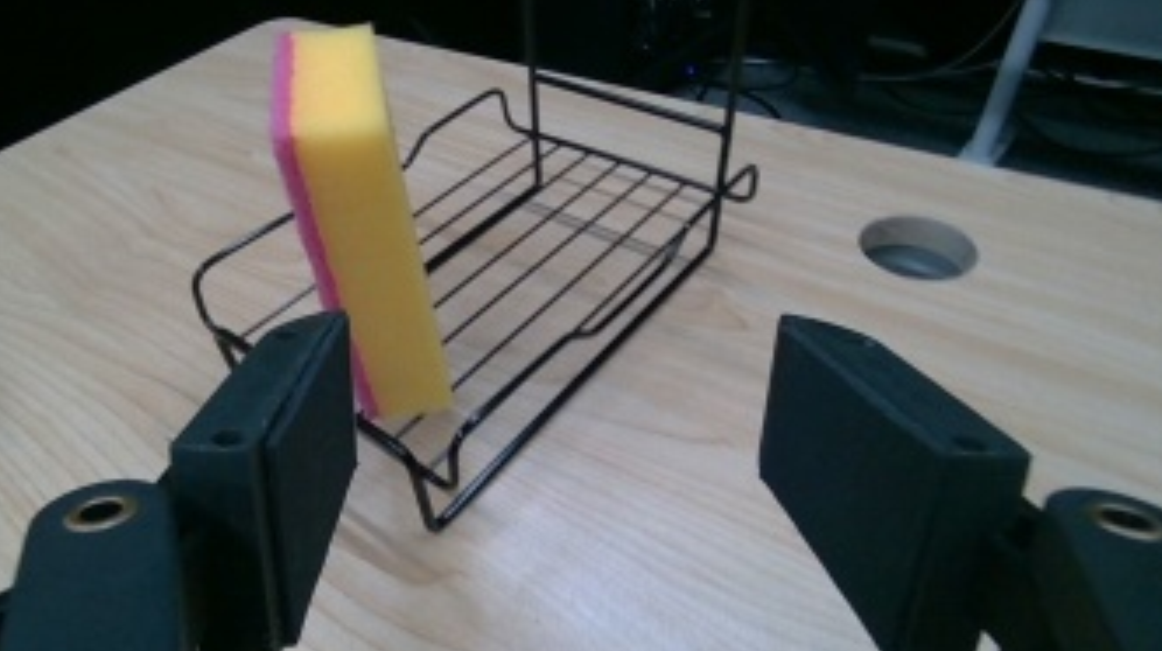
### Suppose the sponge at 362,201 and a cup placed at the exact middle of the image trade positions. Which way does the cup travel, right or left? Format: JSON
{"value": "left"}

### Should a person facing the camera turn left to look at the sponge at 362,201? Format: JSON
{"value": "no"}

